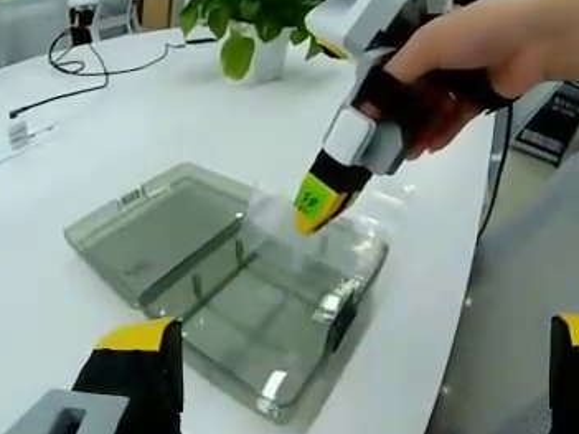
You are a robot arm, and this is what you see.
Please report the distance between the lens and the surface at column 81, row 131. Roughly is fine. 18 inches
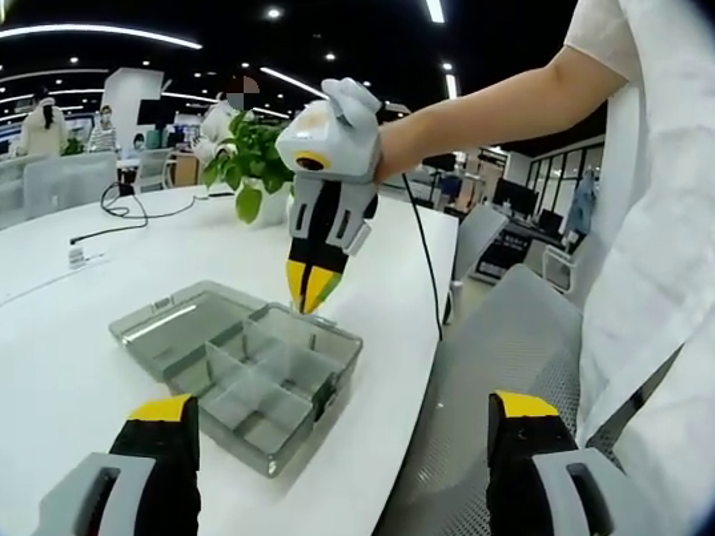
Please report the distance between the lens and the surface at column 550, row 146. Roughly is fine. 184 inches
